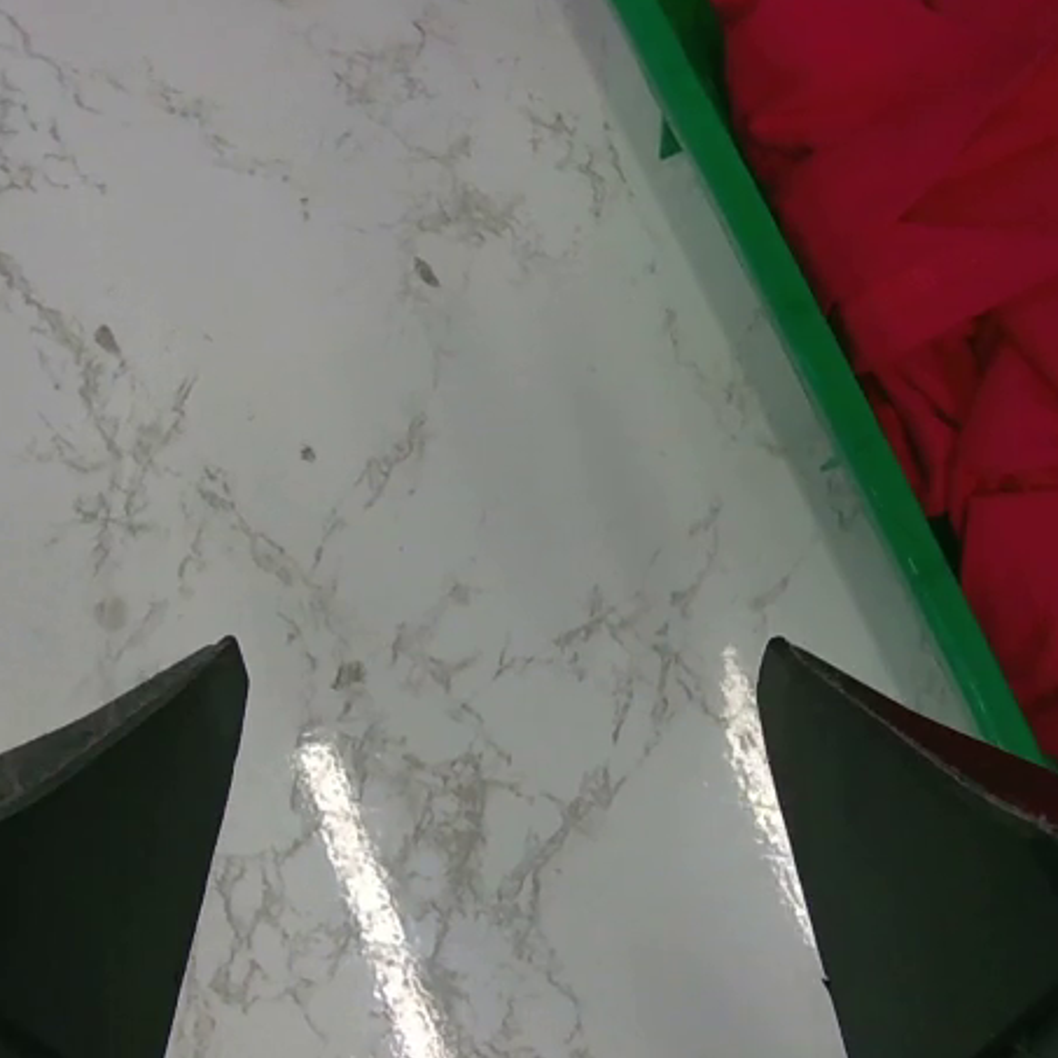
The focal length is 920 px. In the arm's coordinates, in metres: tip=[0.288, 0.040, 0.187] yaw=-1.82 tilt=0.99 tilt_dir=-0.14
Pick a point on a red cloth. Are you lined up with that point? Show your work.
Red cloth: at (1010, 166)
Spot straight below the gripper: (583, 657)
Error right in the image ≈ 0.131 m
Error up in the image ≈ 0.141 m
Image right, in the arm's axes = (cos(yaw), sin(yaw)) = (cos(-1.82), sin(-1.82)) = (-0.247, -0.969)
Image up, in the arm's axes = (-sin(yaw), cos(yaw)) = (0.969, -0.247)
Move = error right · image right + error up · image up = 0.131 · (-0.247, -0.969) + 0.141 · (0.969, -0.247) = (0.104, -0.162) m
Goal = tip + move = (0.288, 0.040) + (0.104, -0.162) = (0.392, -0.122) m
Length of the move = √(0.104² + (-0.162)²) = 0.193 m
Lined up (within 0.02 m)? 0.193 ≥ 0.02, so no
